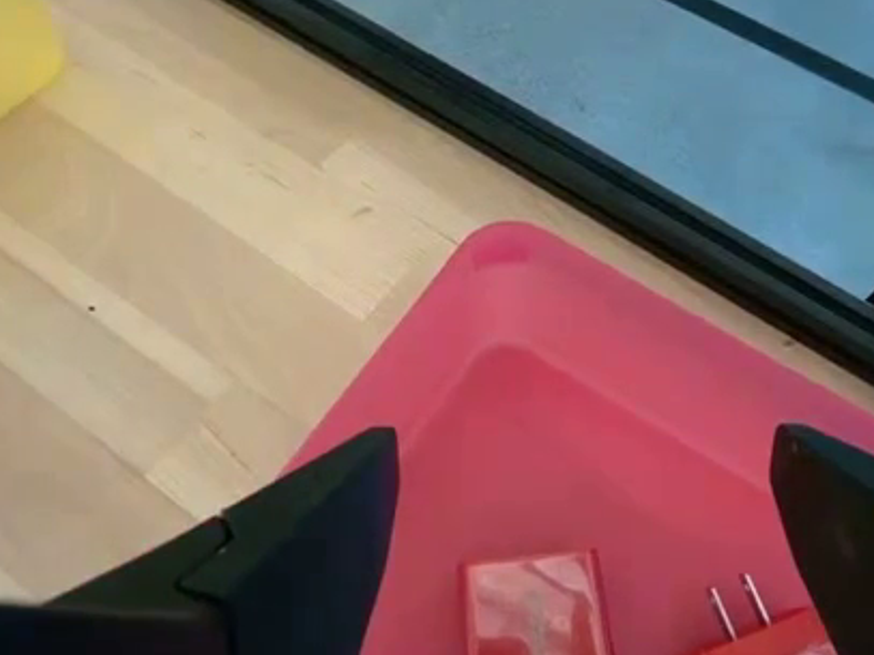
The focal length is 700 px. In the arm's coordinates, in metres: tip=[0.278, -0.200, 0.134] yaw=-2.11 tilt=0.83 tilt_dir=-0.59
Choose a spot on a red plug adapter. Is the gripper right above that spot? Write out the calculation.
Red plug adapter: pixel (540, 653)
Going straight down, the gripper lands at: (541, 578)
Error right in the image: about -0.001 m
Error up in the image: about -0.022 m
Image right, in the arm's axes = (cos(yaw), sin(yaw)) = (cos(-2.11), sin(-2.11)) = (-0.513, -0.858)
Image up, in the arm's axes = (-sin(yaw), cos(yaw)) = (0.858, -0.513)
Move = error right * image right + error up * image up = -0.001 * (-0.513, -0.858) + (-0.022) * (0.858, -0.513) = (-0.018, 0.012) m
Target = tip + move = (0.278, -0.200) + (-0.018, 0.012) = (0.260, -0.188) m
Distance to move = sqrt((-0.018)^2 + 0.012^2) = 0.022 m
Lined up (within 0.02 m)? 0.022 >= 0.02, so no
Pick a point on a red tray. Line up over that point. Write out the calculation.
Red tray: pixel (587, 413)
Going straight down, the gripper lands at: (541, 578)
Error right in the image: about 0.019 m
Error up in the image: about 0.065 m
Image right, in the arm's axes = (cos(yaw), sin(yaw)) = (cos(-2.11), sin(-2.11)) = (-0.513, -0.858)
Image up, in the arm's axes = (-sin(yaw), cos(yaw)) = (0.858, -0.513)
Move = error right * image right + error up * image up = 0.019 * (-0.513, -0.858) + 0.065 * (0.858, -0.513) = (0.046, -0.050) m
Target = tip + move = (0.278, -0.200) + (0.046, -0.050) = (0.324, -0.250) m
Distance to move = sqrt(0.046^2 + (-0.050)^2) = 0.068 m
Lined up before the move (within 0.02 m)? 0.068 >= 0.02, so no
